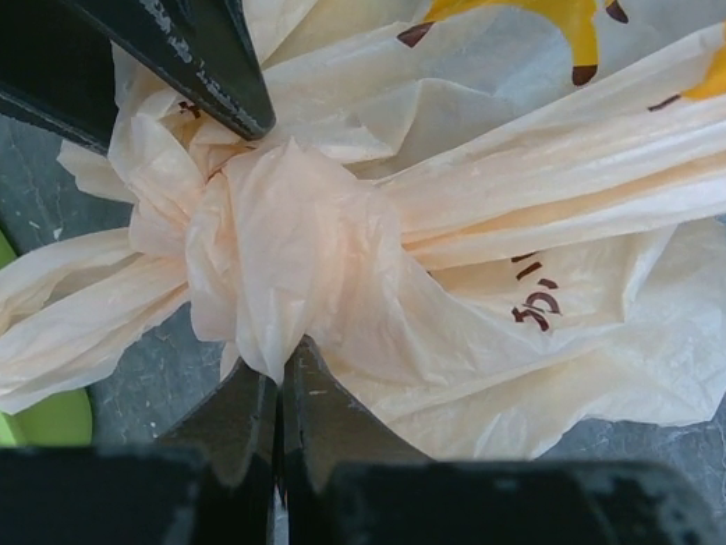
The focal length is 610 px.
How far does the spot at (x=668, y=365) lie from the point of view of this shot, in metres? Roughly 0.162 m.
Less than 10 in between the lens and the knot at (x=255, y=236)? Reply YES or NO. YES
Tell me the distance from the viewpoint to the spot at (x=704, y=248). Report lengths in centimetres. Estimated at 16.5 cm.
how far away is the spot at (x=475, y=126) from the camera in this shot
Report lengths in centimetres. It's roughly 14.5 cm from the lens.
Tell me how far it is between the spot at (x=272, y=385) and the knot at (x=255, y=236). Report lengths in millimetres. ~32 mm
